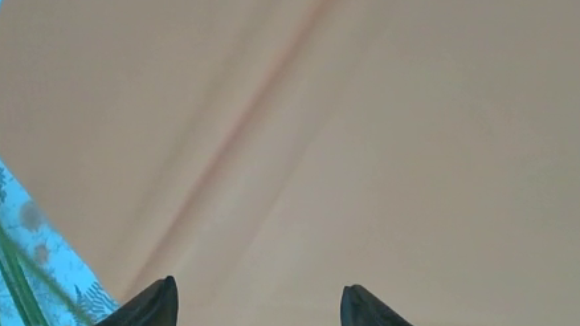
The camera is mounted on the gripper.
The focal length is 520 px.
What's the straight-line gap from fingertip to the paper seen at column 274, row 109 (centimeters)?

Something like 23.8cm.

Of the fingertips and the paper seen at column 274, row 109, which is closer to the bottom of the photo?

The fingertips are nearer the bottom of the photo than the paper seen at column 274, row 109.

